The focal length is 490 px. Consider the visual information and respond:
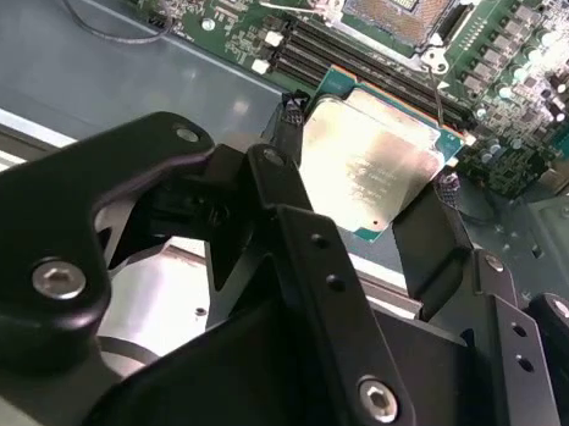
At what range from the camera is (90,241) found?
0.075m

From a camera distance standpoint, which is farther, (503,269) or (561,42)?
(561,42)

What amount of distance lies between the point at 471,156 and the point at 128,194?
30.6 centimetres

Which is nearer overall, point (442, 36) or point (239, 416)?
point (239, 416)

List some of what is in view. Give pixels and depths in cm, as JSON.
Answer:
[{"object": "motherboard", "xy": [521, 32], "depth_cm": 28.6}, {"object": "cpu", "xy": [368, 169], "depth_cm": 15.1}]

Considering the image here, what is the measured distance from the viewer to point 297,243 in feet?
0.284

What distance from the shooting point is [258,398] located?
0.221 ft

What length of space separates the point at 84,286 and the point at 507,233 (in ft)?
0.993

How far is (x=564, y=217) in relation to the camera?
289 millimetres

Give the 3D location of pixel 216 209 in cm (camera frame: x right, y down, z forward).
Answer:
(-1.5, -0.1, 11.3)

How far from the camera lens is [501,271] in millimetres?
118

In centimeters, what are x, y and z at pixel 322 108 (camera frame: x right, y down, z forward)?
(1.1, -3.1, 14.0)

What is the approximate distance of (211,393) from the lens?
6.6 centimetres

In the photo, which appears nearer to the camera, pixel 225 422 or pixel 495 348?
pixel 225 422

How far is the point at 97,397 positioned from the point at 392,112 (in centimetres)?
11.1

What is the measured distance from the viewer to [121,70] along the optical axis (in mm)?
264

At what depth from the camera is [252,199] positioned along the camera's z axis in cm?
10.4

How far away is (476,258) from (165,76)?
0.217 metres
